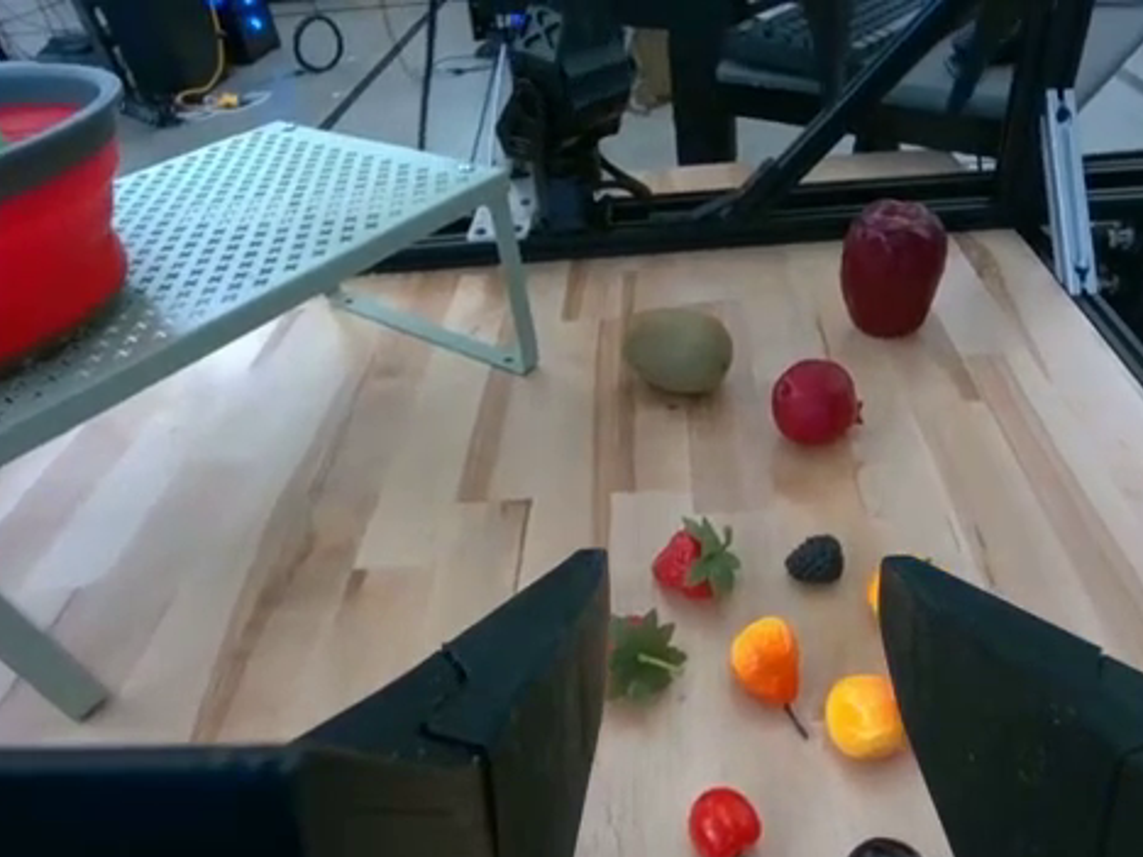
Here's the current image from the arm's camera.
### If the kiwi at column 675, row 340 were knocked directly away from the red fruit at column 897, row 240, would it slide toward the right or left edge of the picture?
left

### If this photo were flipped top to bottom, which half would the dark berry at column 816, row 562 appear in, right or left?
right

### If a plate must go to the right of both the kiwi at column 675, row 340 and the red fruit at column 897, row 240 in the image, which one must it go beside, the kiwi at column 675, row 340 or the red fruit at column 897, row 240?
the red fruit

